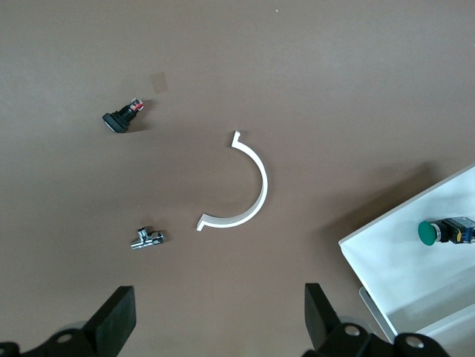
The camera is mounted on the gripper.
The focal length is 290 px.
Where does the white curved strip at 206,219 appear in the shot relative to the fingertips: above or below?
above
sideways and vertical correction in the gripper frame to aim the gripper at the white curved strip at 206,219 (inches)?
left: 2.0; down: 1.6
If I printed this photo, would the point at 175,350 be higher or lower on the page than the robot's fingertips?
lower
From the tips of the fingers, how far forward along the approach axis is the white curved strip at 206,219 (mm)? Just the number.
363
